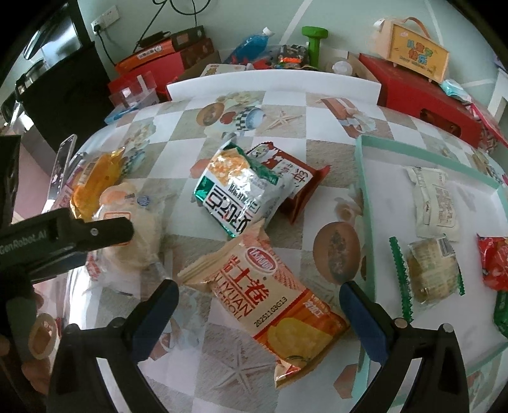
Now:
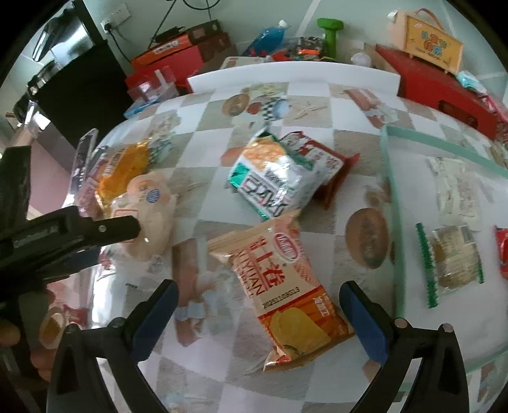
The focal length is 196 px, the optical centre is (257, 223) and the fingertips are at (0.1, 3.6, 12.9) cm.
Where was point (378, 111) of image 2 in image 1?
[355, 120]
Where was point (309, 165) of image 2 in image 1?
[274, 179]
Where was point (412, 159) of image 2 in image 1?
[388, 169]
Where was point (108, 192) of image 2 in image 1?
[81, 202]
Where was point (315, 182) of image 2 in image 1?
[279, 196]
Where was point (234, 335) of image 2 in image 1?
[199, 353]
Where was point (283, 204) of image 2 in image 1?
[246, 219]
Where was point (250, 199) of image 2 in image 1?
[214, 214]
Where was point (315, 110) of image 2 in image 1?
[289, 119]
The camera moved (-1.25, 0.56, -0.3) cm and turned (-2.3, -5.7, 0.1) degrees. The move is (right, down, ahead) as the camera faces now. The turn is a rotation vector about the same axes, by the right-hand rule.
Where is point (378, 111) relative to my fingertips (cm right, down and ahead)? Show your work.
In image 1: (355, 120)
Lens distortion: too large to triangulate
Estimated depth: about 19.5 cm
Right of the camera: about 16.5 cm
Down from the camera: about -15.2 cm
Offset = (right, down, depth) - fingertips = (16.5, -15.2, 19.5) - (0.1, 3.6, 12.9) = (16.4, -18.8, 6.6) cm
If I closed now, would that point be between the fingertips? no
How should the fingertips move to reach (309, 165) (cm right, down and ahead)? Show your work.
In image 1: (274, 179)
Lens distortion: too large to triangulate
Estimated depth: about 12.9 cm
Right of the camera: about 3.6 cm
Down from the camera: about -4.1 cm
Offset = (right, down, depth) - fingertips = (3.6, -4.1, 12.9) - (0.1, 3.6, 12.9) = (3.5, -7.7, 0.0) cm
If I closed now, would that point be between the fingertips? no
